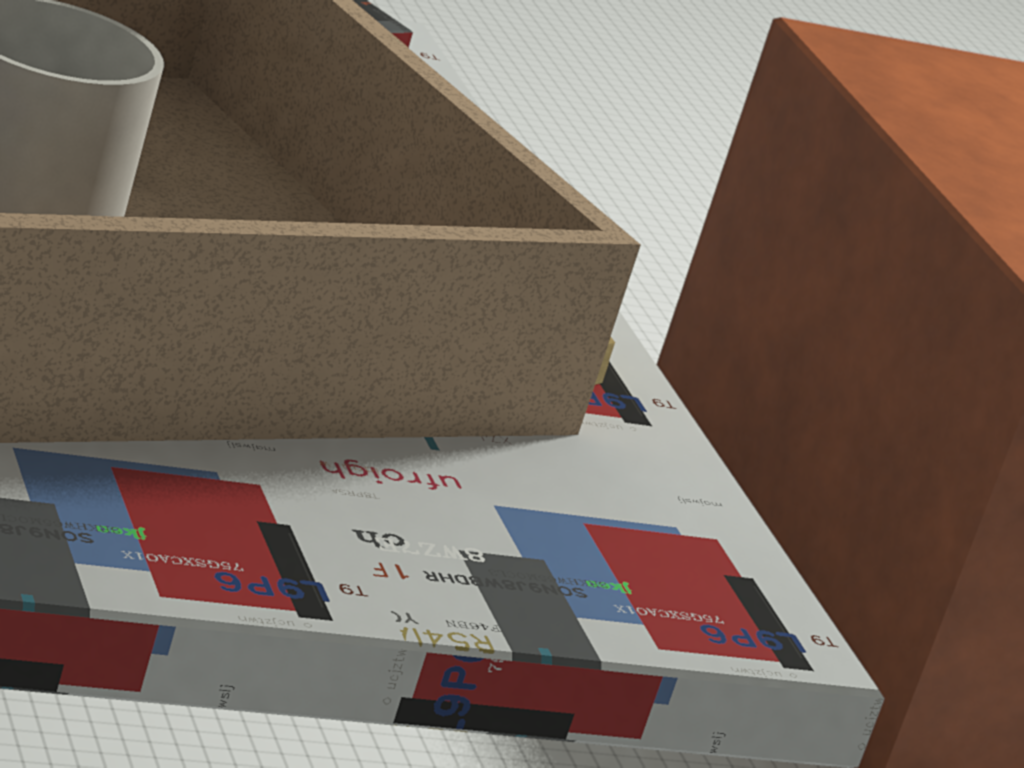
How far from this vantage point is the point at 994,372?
2.32 meters

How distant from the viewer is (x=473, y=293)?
3.788 feet

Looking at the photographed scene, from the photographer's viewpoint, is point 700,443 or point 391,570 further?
point 700,443

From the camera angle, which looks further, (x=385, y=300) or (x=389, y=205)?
(x=389, y=205)

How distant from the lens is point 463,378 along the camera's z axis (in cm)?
117.1

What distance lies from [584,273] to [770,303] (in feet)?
4.87

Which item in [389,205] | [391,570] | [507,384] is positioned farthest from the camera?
[389,205]

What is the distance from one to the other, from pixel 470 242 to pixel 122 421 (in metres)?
0.13

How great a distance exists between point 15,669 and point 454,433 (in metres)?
0.23

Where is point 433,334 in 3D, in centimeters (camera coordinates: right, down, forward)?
(-2.6, -1.7, 115.4)

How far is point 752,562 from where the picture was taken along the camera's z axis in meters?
1.16

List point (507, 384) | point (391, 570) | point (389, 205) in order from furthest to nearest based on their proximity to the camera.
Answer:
point (389, 205) > point (507, 384) > point (391, 570)

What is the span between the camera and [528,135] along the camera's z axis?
11.276 ft

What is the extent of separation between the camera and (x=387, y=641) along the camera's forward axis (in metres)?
1.04

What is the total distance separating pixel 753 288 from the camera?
2680 millimetres

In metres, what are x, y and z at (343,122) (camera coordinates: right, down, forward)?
(-0.064, -0.100, 1.318)

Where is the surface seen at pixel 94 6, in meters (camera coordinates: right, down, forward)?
(-0.166, -0.150, 1.372)

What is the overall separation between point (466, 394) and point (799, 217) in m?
1.47

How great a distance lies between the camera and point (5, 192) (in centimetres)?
116.1

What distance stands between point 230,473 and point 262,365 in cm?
3.8

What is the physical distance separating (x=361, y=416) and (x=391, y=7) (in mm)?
2554

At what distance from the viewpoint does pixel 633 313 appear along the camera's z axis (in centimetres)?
309.3
